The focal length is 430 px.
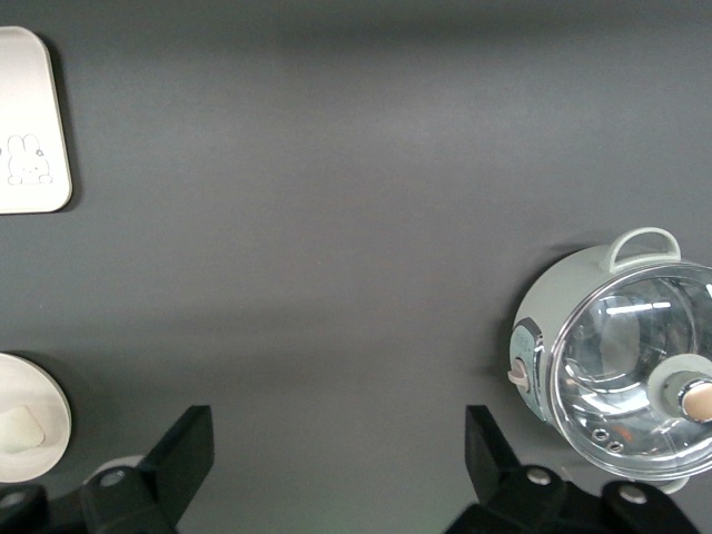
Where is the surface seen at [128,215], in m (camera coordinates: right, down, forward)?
(-0.304, -0.070, 0.564)

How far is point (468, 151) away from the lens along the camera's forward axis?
0.54 m

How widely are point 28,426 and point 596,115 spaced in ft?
2.87

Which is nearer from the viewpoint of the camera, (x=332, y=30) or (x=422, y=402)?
(x=332, y=30)

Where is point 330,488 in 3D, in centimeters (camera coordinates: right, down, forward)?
(-4.1, 32.7, 63.5)

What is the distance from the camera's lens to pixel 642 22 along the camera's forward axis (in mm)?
502

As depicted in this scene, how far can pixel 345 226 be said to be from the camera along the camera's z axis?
559mm

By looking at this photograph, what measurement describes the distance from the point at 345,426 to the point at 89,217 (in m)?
0.45

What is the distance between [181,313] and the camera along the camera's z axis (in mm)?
588

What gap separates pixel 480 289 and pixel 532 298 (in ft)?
0.22

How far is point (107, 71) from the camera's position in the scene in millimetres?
530

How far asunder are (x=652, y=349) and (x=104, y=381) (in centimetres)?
74.2

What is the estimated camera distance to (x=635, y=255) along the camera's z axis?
487 mm

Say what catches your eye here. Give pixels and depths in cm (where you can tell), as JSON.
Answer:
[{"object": "glass lid", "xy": [639, 366]}, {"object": "bun", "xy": [18, 428], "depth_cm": 61.1}, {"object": "plate", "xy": [46, 383], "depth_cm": 59.3}, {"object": "tray", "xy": [27, 121], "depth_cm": 54.3}]

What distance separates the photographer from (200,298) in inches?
22.97

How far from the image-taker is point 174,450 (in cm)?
12.2

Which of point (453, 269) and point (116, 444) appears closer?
point (453, 269)

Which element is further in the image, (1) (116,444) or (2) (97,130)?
(1) (116,444)
